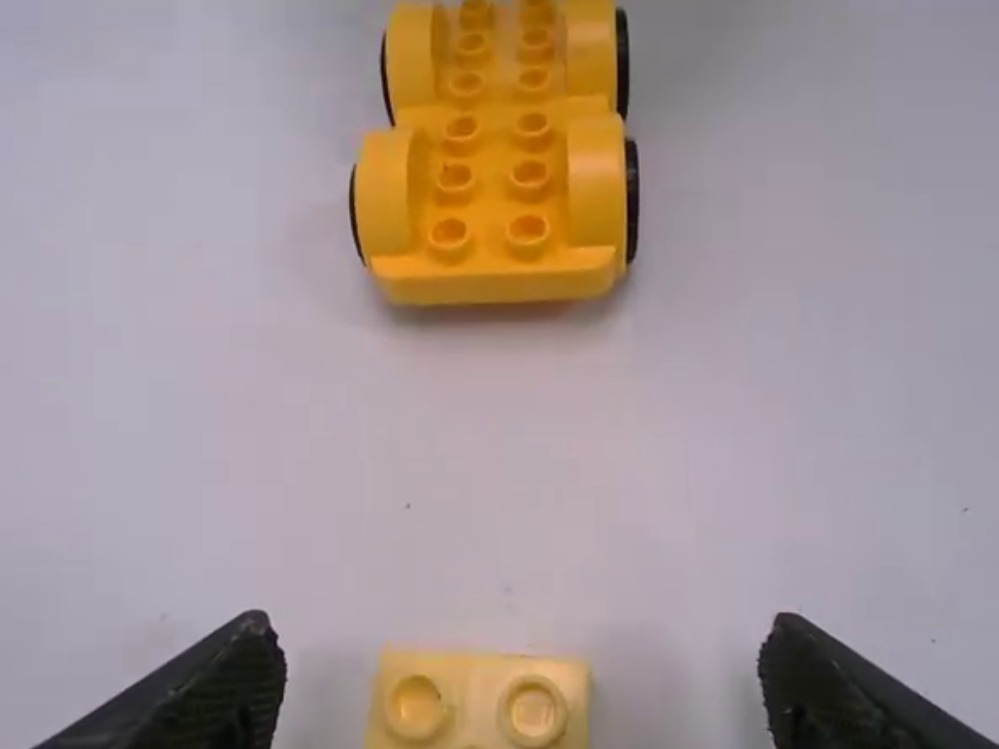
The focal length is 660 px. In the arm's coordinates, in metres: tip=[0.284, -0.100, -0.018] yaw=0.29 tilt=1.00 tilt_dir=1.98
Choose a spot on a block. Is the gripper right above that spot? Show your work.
Block: at (475, 743)
Where the gripper would land: (520, 653)
Gap right in the picture ≈ -0.006 m
Gap up in the picture ≈ -0.012 m
Picture right, in the arm's axes = (cos(yaw), sin(yaw)) = (cos(0.29), sin(0.29)) = (0.958, 0.286)
Picture up, in the arm's axes = (-sin(yaw), cos(yaw)) = (-0.286, 0.958)
Move = gap right × picture right + gap up × picture up = -0.006 × (0.958, 0.286) + (-0.012) × (-0.286, 0.958) = (-0.002, -0.013) m
Goal = tip + move = (0.284, -0.100) + (-0.002, -0.013) = (0.282, -0.113) m
Length of the move = √((-0.002)² + (-0.013)²) = 0.013 m
Lined up (within 0.02 m)? 0.013 < 0.02, so yes
